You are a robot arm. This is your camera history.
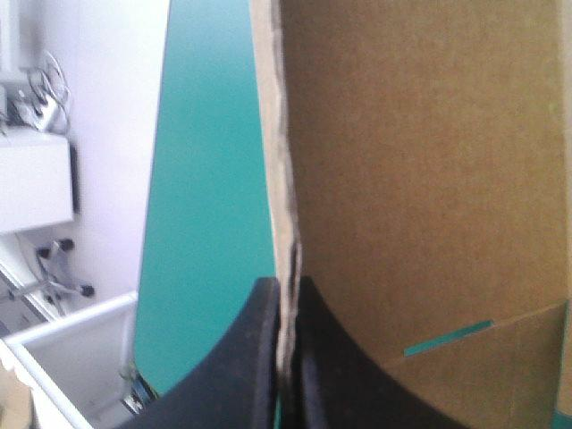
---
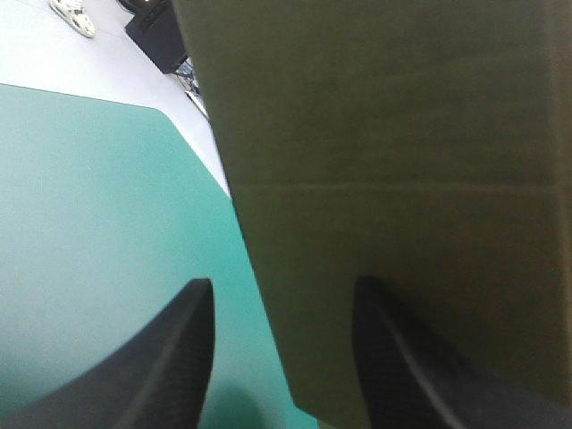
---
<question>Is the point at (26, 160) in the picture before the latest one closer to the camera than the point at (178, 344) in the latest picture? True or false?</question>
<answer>false</answer>
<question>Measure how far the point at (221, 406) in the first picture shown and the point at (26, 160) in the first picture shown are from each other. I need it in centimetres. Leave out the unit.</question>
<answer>278.0</answer>
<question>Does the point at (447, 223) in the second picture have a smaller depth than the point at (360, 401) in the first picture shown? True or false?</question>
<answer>false</answer>
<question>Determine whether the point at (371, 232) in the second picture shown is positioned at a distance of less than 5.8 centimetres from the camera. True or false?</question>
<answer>false</answer>
